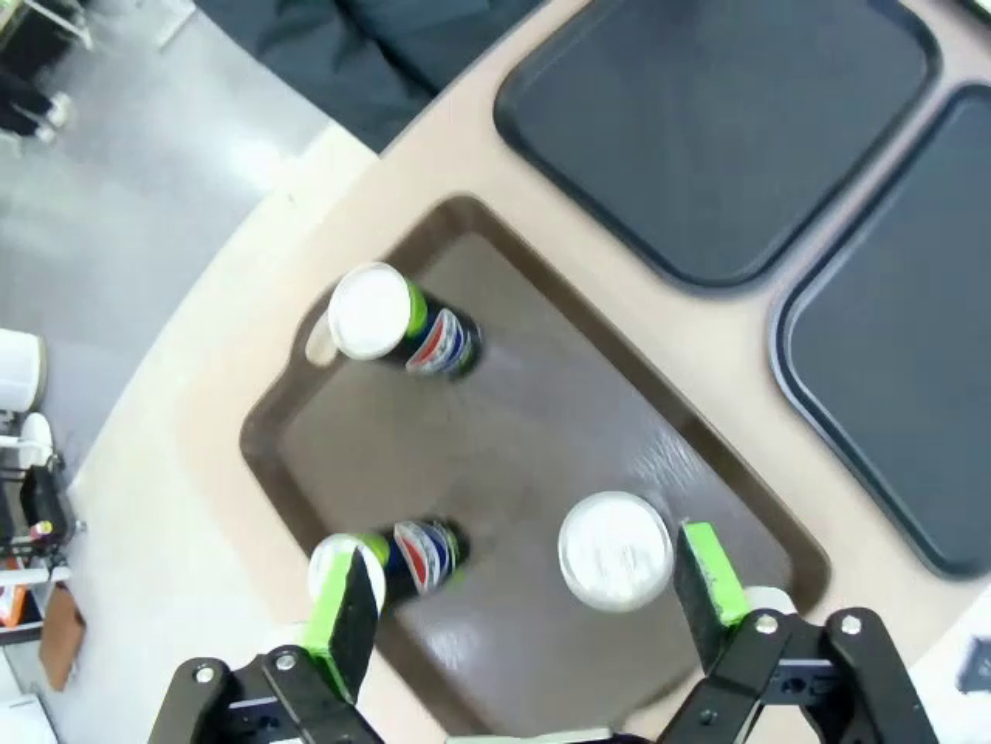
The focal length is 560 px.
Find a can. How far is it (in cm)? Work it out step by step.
Pixel: (380, 316)
Edges: (384, 360), (426, 292)
Size in the image = √((426 − 384)² + (360 − 292)²) = 80 px
Physical size ≈ 4.5 cm
Depth = focal length × physical size / size in the image = 560 × 4.5 / 80 = 31.5 cm
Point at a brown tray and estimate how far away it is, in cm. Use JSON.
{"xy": [562, 417], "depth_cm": 37.8}
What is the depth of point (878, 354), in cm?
31.9
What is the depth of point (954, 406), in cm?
29.9
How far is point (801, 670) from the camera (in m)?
0.083
